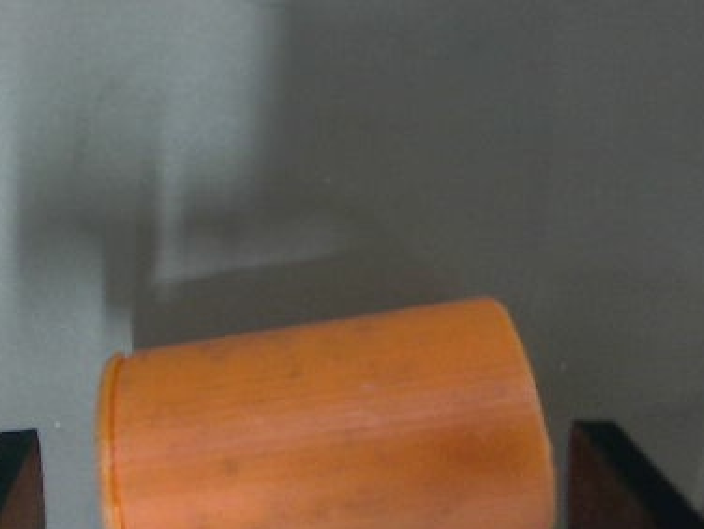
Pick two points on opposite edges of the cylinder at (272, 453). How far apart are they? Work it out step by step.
Real size ≈ 8.0 cm
Edge pixels: (101, 478), (542, 414)
Apparent size = √((542 - 101)² + (478 - 414)²) = 446 px
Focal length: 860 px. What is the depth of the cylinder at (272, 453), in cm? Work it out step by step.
Distance from the camera = focal length × real size / apparent size = 860 × 8.0 / 446 = 15.4 cm
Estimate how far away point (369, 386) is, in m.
0.161
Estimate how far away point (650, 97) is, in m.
0.185
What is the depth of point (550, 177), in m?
0.188
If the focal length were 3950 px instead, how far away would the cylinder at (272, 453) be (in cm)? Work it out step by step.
Distance from the camera = focal length × real size / apparent size = 3950 × 8.0 / 446 = 70.9 cm
